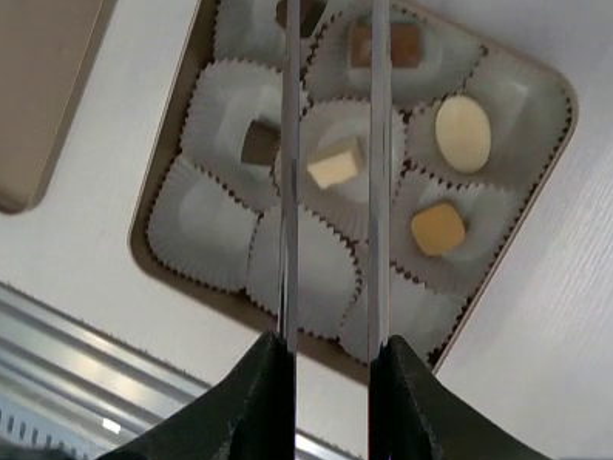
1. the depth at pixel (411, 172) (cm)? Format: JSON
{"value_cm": 31.5}
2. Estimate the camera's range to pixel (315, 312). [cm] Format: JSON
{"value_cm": 35.4}
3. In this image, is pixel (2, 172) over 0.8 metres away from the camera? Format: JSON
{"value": false}
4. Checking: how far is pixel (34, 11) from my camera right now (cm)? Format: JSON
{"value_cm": 38.2}
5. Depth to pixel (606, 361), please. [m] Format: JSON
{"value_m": 0.337}
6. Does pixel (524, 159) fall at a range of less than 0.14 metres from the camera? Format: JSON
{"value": false}
